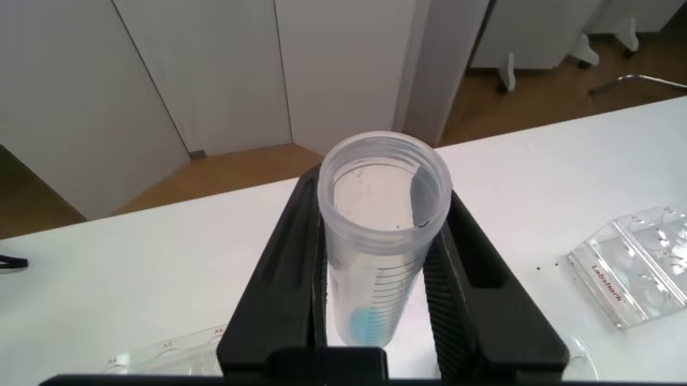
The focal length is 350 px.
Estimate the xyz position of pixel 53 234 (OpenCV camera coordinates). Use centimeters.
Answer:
(-30.1, 4.5, 36.4)

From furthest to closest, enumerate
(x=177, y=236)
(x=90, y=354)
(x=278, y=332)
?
(x=177, y=236)
(x=90, y=354)
(x=278, y=332)

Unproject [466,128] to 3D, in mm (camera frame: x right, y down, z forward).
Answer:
(529, -260, 1416)

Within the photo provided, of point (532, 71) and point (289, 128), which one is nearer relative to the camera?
point (289, 128)

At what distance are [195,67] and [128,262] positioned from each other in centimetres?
82.8

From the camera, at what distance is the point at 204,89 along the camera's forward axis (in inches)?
42.78

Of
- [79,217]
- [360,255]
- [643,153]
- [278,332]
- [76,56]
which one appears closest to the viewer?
[278,332]

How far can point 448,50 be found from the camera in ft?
3.482

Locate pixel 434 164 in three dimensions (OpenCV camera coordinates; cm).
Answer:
(2.7, -0.8, 9.7)

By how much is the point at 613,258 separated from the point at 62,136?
1.175 metres

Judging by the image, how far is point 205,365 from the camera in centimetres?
23.8

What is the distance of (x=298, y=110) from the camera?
1.207 meters

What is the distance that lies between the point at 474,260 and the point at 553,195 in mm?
383

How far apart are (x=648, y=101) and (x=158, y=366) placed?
202.8 cm

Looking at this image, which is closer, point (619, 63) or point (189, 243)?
point (189, 243)

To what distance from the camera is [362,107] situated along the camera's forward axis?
104.6cm

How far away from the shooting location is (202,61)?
1.011 metres

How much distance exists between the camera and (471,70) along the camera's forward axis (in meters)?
1.611

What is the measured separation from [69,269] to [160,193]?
0.959 m

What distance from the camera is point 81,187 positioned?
1.040 metres

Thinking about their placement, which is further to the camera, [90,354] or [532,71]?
[532,71]

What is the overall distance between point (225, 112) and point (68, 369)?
0.990m

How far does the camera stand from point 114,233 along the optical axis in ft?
1.195
